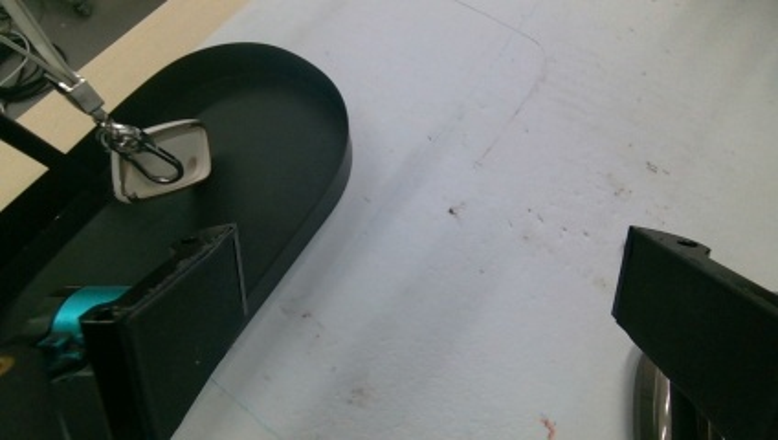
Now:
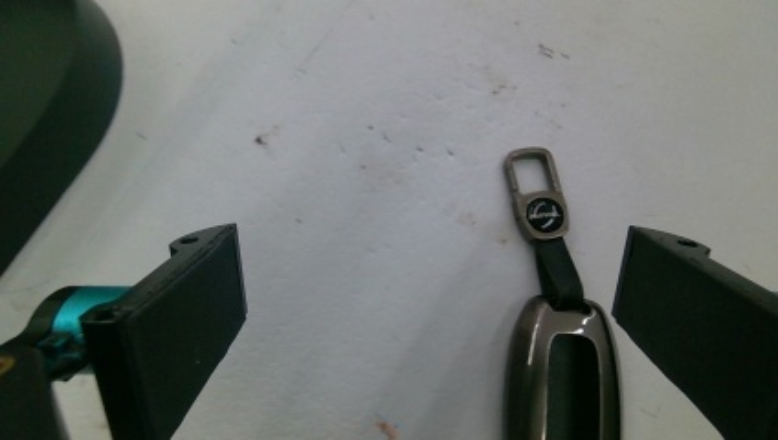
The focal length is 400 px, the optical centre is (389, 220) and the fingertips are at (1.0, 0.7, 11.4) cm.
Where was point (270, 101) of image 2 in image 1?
[458, 184]
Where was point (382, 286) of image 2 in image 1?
[542, 323]
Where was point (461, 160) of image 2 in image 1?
[594, 240]
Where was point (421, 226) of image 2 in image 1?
[567, 283]
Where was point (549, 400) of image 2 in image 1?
[669, 409]
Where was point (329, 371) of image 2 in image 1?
[507, 379]
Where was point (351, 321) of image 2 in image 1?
[521, 346]
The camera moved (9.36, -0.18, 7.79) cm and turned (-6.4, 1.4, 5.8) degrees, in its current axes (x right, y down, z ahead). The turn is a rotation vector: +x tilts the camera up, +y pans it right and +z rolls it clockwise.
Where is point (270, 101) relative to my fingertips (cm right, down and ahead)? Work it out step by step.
Match in image 1: (458, 184)
Lens distortion: small
Without the rotation = (458, 184) rotated by (6.4, -1.4, -5.8) degrees = (443, 132)
Parallax in x = 443 - 270 = 173 px
Pixels from centre = 443 - 389 = 54 px
Depth = (focal length · move right - pixels from centre · move ahead) / parallax = (400 · 9.36 - 54 · 7.79) / 173 = (3744 - 420.66) / 173 = 3323.34 / 173 = 19.2 cm
Right of the camera = (x - centre x) · depth / focal length = (270 - 389) · 19.2 / 400 = -5.7 cm
Down from the camera = (y - centre y) · depth / focal length = (101 - 220) · 19.2 / 400 = -5.7 cm
From the fingertips = (right, down, depth) - fingertips = (-5.7, -5.7, 19.2) - (1.0, 0.7, 11.4) = (-6.7, -6.4, 7.8) cm
Between the fingers? no
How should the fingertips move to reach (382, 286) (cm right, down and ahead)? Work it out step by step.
Match in image 1: (542, 323)
Lens distortion: small
Without the rotation = (542, 323) rotated by (6.4, -1.4, -5.8) degrees = (535, 261)
Parallax in x = 535 - 382 = 153 px
Pixels from centre = 535 - 389 = 146 px
Depth = (focal length · move right - pixels from centre · move ahead) / parallax = (400 · 9.36 - 146 · 7.79) / 153 = (3744 - 1137.34) / 153 = 2606.66 / 153 = 17.0 cm
Right of the camera = (x - centre x) · depth / focal length = (382 - 389) · 17.0 / 400 = -0.3 cm
Down from the camera = (y - centre y) · depth / focal length = (286 - 220) · 17.0 / 400 = 2.8 cm
From the fingertips = (right, down, depth) - fingertips = (-0.3, 2.8, 17.0) - (1.0, 0.7, 11.4) = (-1.3, 2.1, 5.6) cm
Between the fingers? no
